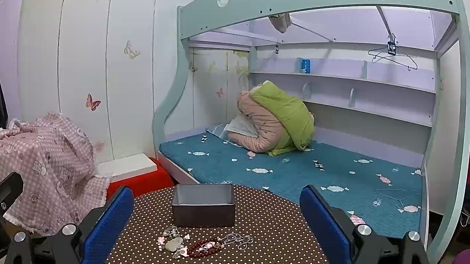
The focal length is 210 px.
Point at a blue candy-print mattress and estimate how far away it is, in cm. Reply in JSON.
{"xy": [284, 175], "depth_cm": 122.0}
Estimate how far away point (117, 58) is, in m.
1.410
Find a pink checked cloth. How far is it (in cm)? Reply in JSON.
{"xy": [44, 159], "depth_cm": 63.8}
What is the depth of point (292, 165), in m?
1.358
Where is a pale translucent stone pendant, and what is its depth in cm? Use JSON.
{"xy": [173, 244], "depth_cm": 37.7}
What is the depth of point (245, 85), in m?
2.264
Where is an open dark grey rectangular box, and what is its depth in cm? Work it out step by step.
Location: (204, 205)
Opposite edges: (171, 206), (235, 205)
Apparent span = sqrt((235 - 171)**2 + (206 - 205)**2) = 64 px
True span ~ 13.9 cm
Depth = focal length * true span / apparent span = 210 * 13.9 / 64 = 45.6 cm
